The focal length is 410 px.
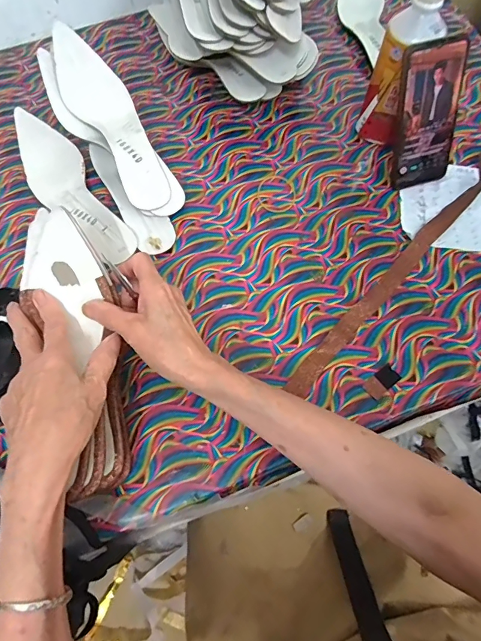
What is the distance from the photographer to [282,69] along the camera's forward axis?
0.532m

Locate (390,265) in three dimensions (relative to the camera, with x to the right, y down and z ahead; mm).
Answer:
(183, -68, 501)

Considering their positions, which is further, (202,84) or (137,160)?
(202,84)

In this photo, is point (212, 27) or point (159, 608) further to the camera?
point (159, 608)

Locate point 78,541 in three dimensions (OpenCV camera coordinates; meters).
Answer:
(-0.149, 0.202, 0.378)

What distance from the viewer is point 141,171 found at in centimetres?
49.5

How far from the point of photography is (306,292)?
1.594 feet

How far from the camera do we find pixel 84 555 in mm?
378

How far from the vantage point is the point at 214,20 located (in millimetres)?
484

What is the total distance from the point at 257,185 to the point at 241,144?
77 millimetres

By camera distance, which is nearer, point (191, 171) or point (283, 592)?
point (283, 592)

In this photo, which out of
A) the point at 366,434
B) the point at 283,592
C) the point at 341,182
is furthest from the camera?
the point at 341,182

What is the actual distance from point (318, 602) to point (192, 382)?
0.305 meters

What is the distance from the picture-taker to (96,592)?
37.43 inches

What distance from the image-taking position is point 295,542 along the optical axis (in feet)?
1.603

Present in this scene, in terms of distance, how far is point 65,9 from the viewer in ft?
2.130

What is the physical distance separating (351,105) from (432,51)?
161mm

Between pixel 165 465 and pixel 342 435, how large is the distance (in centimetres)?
18.3

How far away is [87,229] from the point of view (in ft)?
1.622

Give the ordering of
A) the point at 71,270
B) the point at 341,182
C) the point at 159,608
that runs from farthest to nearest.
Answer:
1. the point at 159,608
2. the point at 341,182
3. the point at 71,270

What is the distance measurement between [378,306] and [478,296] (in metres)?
0.123

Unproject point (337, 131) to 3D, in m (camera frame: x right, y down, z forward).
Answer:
(0.140, -0.274, 0.579)

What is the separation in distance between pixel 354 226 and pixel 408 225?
6.9 cm
